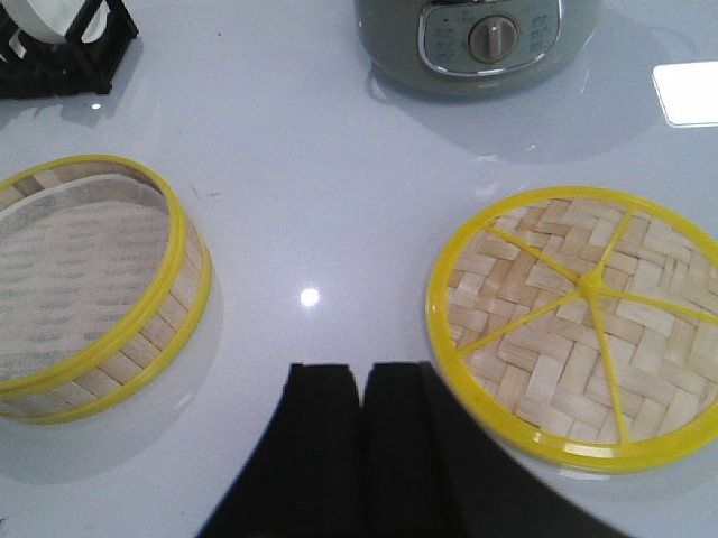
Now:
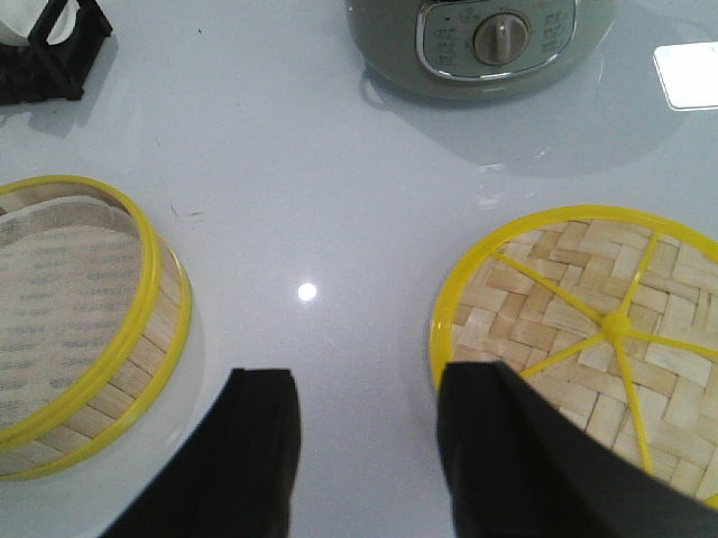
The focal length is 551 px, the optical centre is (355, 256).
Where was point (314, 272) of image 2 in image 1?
[321, 246]
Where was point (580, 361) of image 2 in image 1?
[559, 315]
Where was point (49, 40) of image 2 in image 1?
[83, 39]
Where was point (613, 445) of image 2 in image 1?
[586, 386]
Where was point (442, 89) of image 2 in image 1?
[442, 84]
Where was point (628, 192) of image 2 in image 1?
[608, 177]
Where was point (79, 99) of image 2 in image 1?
[107, 93]
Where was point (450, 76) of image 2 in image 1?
[449, 73]
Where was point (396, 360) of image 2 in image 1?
[396, 320]
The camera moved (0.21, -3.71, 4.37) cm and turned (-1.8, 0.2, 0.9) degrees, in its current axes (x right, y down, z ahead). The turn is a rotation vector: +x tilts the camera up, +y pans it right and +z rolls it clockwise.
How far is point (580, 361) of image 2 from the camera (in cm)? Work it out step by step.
Same point in image 1: (559, 315)
Lens distortion: small
Without the rotation = (559, 315) rotated by (1.8, -0.2, -0.9) degrees = (557, 294)
Shift in y = 294 − 361 = -67 px
Pixels from centre = 294 − 256 = 38 px
Depth = (focal length × move down − pixels from centre × move ahead) ÷ shift = (551 × (-3.71) − 38 × 4.37) ÷ (-67) = (-2044.21 − 166.06) ÷ (-67) = -2210.27 ÷ (-67) = 33.0 cm
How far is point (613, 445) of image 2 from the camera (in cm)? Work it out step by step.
Same point in image 1: (586, 386)
Lens distortion: small
Without the rotation = (586, 386) rotated by (1.8, -0.2, -0.9) degrees = (584, 364)
Shift in y = 364 − 445 = -81 px
Pixels from centre = 364 − 256 = 108 px
Depth = (focal length × move down − pixels from centre × move ahead) ÷ shift = (551 × (-3.71) − 108 × 4.37) ÷ (-81) = (-2044.21 − 471.96) ÷ (-81) = -2516.17 ÷ (-81) = 31.1 cm
